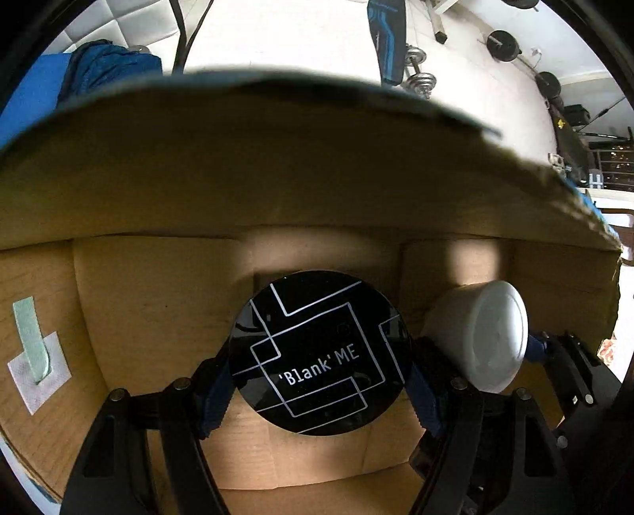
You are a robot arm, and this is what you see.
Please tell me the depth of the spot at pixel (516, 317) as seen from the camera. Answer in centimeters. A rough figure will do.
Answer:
I'd estimate 10 centimeters.
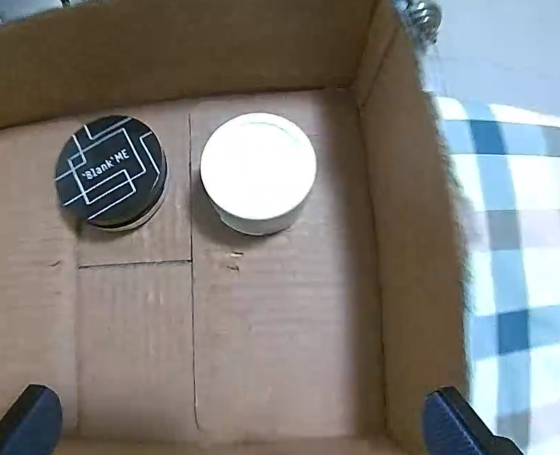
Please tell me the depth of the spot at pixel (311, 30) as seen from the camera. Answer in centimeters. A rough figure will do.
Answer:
I'd estimate 25 centimeters.
